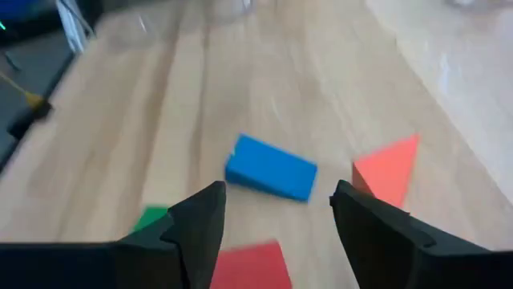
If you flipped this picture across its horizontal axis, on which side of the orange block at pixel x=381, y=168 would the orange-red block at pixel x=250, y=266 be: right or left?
left
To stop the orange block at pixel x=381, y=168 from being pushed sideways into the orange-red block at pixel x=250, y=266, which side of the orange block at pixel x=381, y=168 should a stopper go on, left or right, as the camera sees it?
left
